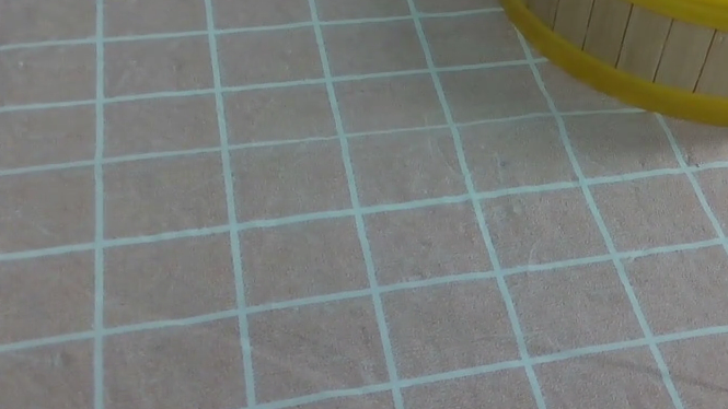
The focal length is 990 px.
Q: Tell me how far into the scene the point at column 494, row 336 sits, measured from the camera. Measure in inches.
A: ~14.2 in.
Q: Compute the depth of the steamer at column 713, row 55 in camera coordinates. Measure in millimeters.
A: ~413 mm.
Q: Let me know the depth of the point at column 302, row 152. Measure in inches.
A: ~16.5 in.
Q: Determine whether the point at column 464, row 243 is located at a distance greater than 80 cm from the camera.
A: No.
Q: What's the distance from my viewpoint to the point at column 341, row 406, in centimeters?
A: ~34.1 cm.
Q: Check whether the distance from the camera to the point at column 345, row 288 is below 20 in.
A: Yes.
